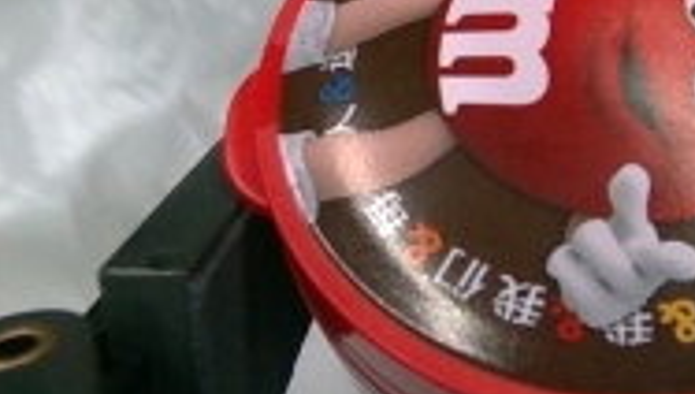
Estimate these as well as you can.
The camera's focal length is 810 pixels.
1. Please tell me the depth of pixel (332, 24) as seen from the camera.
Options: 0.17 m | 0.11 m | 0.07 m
0.07 m
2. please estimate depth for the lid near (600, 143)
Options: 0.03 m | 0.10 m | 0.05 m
0.05 m
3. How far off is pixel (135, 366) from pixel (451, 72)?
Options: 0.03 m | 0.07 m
0.03 m
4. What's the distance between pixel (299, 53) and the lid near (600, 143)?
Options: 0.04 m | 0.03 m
0.03 m
